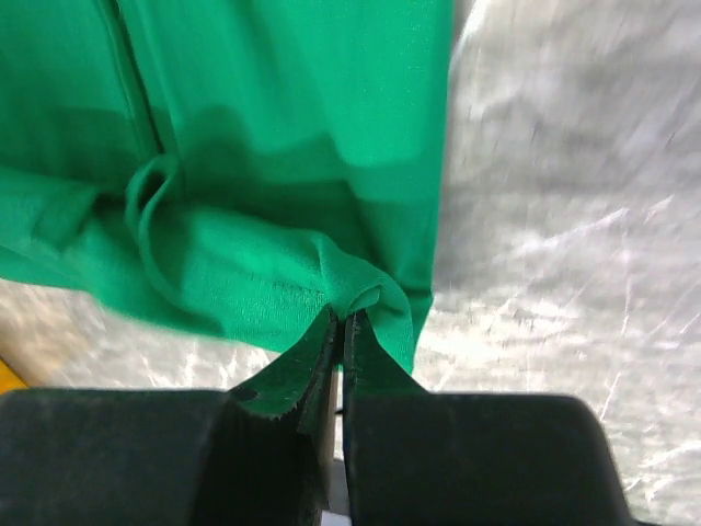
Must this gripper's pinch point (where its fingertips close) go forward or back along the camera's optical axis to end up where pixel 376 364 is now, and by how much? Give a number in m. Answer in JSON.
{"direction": "back", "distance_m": 0.057}

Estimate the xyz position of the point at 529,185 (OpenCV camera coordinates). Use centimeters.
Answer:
(6.6, -2.9, 16.5)

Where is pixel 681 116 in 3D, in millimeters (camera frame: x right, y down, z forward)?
(104, -47, 138)

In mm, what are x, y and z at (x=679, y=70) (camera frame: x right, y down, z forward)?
(98, -58, 130)

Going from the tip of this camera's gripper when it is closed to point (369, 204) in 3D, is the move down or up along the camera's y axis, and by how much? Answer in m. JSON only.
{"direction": "up", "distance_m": 0.041}

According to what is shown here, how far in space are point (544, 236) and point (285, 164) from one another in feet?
0.366

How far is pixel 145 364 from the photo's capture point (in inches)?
13.28

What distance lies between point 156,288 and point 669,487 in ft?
1.093

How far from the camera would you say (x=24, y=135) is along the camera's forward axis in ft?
0.669

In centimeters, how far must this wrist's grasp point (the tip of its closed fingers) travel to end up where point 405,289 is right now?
5.1

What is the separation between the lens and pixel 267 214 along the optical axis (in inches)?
7.49

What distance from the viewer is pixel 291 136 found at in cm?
17.0

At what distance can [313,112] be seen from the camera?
0.163m

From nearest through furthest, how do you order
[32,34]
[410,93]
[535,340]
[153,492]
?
[153,492] < [410,93] < [32,34] < [535,340]

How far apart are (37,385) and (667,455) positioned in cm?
52.9

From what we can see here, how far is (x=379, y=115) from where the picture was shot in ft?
0.513

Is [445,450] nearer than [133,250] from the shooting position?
Yes

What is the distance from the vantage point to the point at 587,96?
0.461 feet

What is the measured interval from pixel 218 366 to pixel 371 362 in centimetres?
24.8

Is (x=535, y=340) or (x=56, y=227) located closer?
(x=56, y=227)

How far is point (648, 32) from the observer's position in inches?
4.94

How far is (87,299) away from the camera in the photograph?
11.60 inches

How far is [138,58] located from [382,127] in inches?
3.95

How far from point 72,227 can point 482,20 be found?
0.158 metres

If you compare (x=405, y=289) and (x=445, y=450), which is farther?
(x=405, y=289)

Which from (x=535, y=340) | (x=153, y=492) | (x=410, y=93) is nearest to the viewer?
(x=153, y=492)

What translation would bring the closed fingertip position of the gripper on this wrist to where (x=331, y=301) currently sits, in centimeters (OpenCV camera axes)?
(-0.4, -0.5, -1.3)
